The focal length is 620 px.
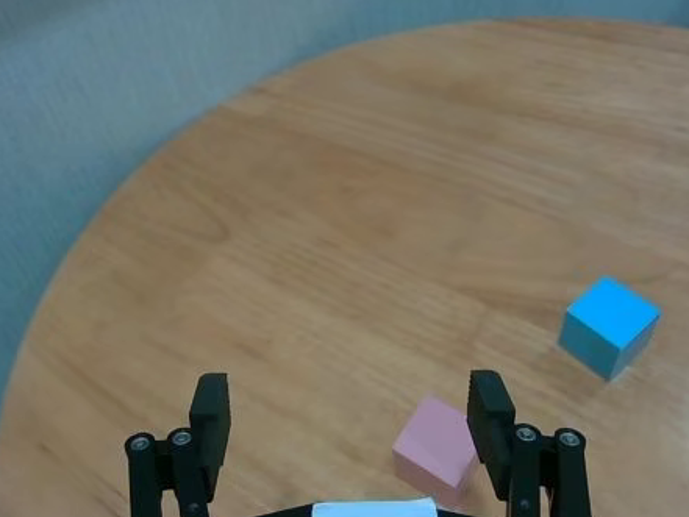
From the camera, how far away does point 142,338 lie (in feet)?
1.157

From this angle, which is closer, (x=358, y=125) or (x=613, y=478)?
(x=613, y=478)

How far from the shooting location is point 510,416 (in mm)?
164

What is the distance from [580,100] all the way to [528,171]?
0.274ft

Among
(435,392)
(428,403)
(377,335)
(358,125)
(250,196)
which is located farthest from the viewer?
(358,125)

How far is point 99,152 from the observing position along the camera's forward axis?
0.442m

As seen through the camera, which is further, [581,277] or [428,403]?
[581,277]

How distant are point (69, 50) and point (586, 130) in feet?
1.150

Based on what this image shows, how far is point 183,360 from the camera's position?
34.0 centimetres

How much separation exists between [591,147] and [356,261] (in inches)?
6.92

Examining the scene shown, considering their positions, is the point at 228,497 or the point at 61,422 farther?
the point at 61,422

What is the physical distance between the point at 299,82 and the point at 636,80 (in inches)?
10.02

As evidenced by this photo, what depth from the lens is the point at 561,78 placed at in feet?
1.500

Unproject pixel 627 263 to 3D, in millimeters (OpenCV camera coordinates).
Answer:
(156, 2, 347)

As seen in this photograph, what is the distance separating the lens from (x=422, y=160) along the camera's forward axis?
1.378ft

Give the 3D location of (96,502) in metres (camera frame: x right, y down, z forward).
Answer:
(-0.120, 0.117, 0.294)

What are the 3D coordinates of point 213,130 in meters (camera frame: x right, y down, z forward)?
(-0.103, -0.101, 0.472)

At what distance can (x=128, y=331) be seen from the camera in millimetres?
356

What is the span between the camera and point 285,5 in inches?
19.12

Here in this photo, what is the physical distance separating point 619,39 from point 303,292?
328 mm

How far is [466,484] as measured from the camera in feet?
0.903

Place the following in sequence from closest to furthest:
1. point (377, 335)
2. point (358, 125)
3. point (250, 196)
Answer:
point (377, 335) < point (250, 196) < point (358, 125)

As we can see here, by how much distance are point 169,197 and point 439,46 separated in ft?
0.839
